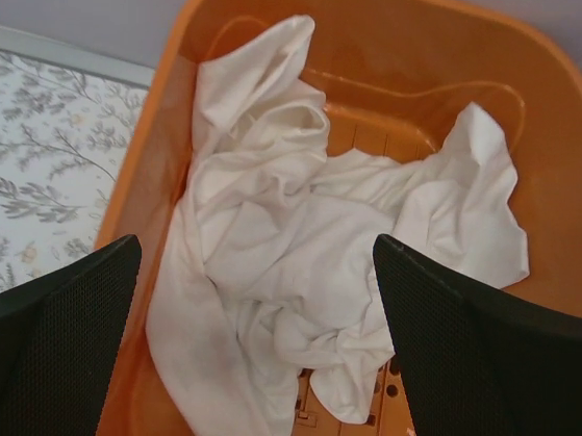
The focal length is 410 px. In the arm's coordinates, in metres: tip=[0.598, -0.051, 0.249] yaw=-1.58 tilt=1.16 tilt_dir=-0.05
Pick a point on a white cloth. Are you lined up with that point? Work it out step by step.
White cloth: pixel (267, 295)
Where the gripper would land if it went straight down: (235, 279)
Offset right in the image: about 0.025 m
Offset up in the image: about -0.012 m
Image right, in the arm's axes = (cos(yaw), sin(yaw)) = (cos(-1.58), sin(-1.58)) = (-0.009, -1.000)
Image up, in the arm's axes = (-sin(yaw), cos(yaw)) = (1.000, -0.009)
Move = offset right * image right + offset up * image up = 0.025 * (-0.009, -1.000) + (-0.012) * (1.000, -0.009) = (-0.012, -0.025) m
Target = tip + move = (0.598, -0.051) + (-0.012, -0.025) = (0.586, -0.076) m
Distance to move = sqrt((-0.012)^2 + (-0.025)^2) = 0.028 m
Lined up (within 0.02 m)? 0.028 >= 0.02, so no
